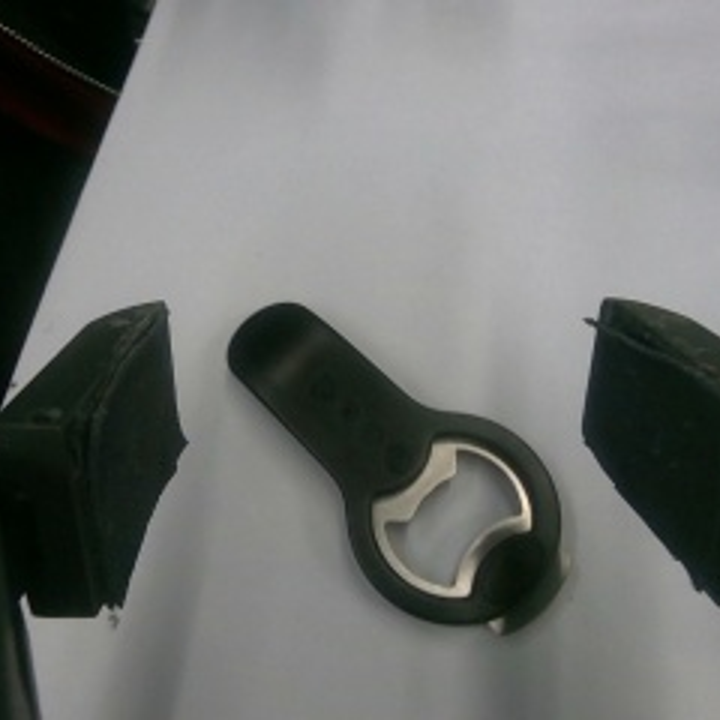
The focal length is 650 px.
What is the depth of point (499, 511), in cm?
14.7
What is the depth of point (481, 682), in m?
0.13
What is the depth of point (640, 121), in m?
0.19
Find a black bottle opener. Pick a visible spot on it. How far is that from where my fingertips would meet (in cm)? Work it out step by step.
Where the fingertips would meet: at (386, 397), depth ~ 11.2 cm
Black bottle opener: at (385, 442), depth ~ 14.9 cm
Forward = object depth - fingertip depth = 14.9 - 11.2 = 3.7 cm
Right of the fingertips ~ 0.3 cm
Down from the fingertips ~ 1.2 cm
Straight-line distance = sqrt(forward**2 + right**2 + down**2) = sqrt(3.7**2 + 0.3**2 + 1.2**2) = 3.9 cm
